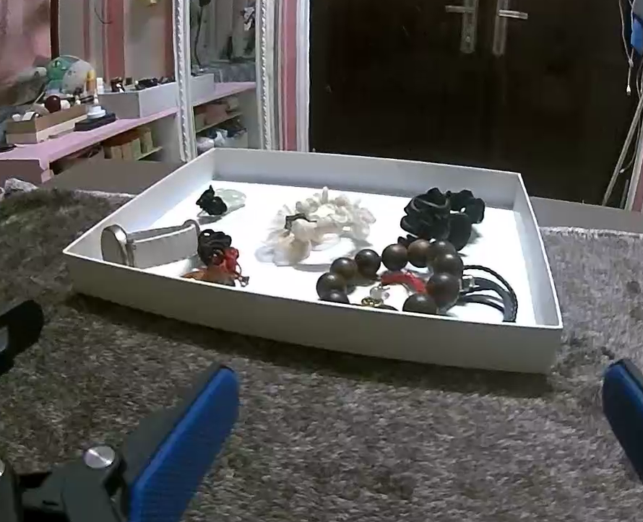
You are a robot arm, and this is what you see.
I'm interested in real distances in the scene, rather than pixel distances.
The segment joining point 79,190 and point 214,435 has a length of 50.8 centimeters.
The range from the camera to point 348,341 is 23.6 centimeters.
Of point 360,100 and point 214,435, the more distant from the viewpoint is point 360,100.
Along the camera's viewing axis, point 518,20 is 140.5 centimeters out.
